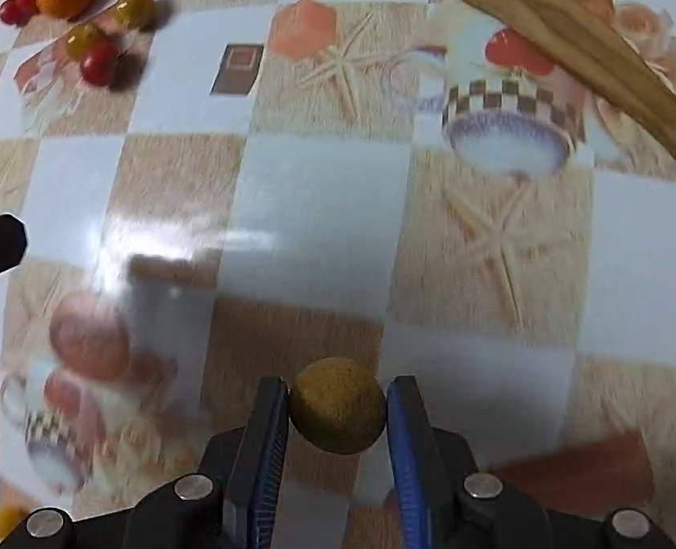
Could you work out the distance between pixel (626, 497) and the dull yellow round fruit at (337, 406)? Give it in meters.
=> About 0.111 m.
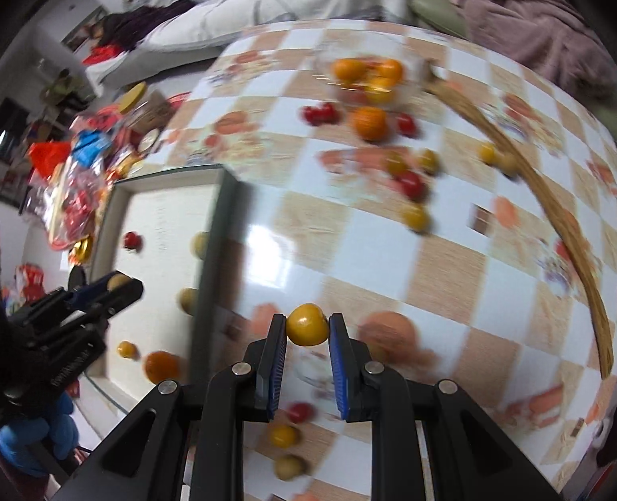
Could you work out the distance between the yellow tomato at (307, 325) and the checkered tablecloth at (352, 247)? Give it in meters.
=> About 0.108 m.
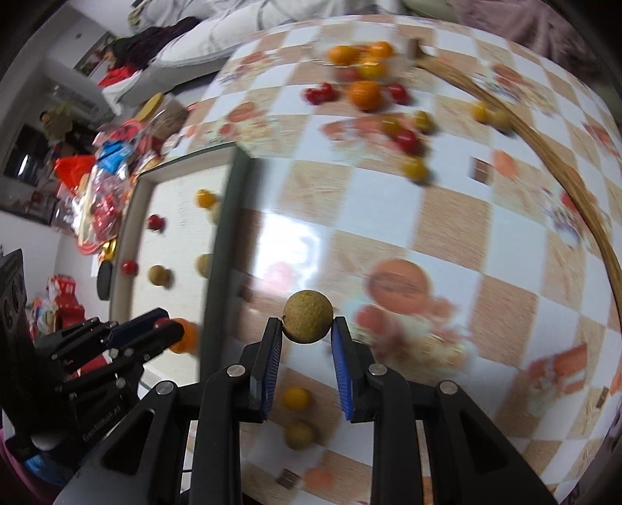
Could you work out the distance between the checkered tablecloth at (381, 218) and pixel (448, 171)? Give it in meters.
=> About 0.080 m.
